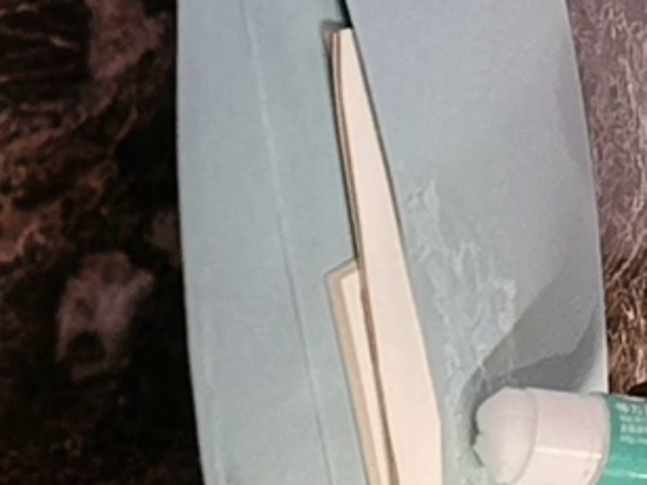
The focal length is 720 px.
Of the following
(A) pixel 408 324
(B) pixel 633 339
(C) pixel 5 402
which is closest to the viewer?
(C) pixel 5 402

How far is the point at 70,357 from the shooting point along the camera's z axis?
83 millimetres

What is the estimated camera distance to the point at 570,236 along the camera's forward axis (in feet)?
0.576

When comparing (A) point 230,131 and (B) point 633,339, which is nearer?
(A) point 230,131

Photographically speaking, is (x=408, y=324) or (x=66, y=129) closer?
(x=66, y=129)

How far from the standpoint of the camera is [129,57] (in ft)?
0.284

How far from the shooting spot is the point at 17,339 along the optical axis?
78 mm

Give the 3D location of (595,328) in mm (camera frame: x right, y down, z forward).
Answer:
(75, 25, 191)

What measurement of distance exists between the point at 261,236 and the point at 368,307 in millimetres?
26

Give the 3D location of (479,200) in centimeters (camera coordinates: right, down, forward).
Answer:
(3.2, -0.8, 14.3)

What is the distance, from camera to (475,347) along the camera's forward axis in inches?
5.69

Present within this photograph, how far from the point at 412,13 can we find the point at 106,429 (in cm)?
8.8

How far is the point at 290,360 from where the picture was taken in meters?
0.107

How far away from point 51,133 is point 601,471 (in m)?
0.121

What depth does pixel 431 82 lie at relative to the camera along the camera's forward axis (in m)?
0.130

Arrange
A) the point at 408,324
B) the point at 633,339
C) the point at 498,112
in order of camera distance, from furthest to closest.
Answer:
the point at 633,339 → the point at 498,112 → the point at 408,324

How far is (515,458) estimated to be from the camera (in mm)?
137

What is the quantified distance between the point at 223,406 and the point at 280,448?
0.045ft

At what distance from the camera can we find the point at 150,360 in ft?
0.300

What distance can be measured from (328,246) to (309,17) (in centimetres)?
3.5

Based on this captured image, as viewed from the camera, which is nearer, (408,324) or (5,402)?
(5,402)

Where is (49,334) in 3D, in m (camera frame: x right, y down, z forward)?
(-0.032, 0.012, 0.081)
